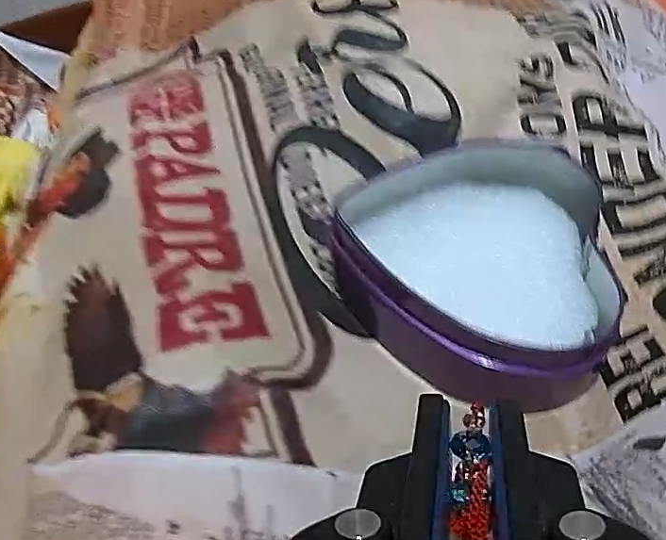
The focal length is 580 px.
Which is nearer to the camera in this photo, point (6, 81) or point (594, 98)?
point (594, 98)

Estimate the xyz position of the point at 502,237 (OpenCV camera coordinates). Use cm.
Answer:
(6.0, -1.2, 19.9)

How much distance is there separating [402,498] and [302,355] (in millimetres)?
106

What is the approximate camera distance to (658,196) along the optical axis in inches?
9.40

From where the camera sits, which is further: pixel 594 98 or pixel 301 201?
pixel 594 98

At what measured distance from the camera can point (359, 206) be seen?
199 millimetres

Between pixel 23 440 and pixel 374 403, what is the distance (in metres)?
0.133

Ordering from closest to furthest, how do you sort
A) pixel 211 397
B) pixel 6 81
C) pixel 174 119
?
pixel 211 397, pixel 174 119, pixel 6 81

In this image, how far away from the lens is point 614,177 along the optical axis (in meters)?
0.257

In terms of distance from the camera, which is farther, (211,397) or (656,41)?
(656,41)

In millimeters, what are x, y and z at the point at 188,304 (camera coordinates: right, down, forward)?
(-50, 12, 194)

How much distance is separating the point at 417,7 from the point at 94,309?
269mm

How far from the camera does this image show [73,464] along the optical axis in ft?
0.541

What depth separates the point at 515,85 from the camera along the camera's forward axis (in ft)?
0.892

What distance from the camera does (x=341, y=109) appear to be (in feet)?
0.857

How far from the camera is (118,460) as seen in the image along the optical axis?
0.158 m

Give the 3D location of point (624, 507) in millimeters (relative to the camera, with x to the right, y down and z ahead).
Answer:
(77, 67, 136)

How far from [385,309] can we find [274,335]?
39mm

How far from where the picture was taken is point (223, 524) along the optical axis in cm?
14.5

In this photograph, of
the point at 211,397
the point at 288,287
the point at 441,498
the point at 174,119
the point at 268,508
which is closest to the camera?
the point at 441,498

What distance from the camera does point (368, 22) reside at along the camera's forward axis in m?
0.334

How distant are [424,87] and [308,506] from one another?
19.7 cm

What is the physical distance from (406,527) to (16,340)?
0.202 m
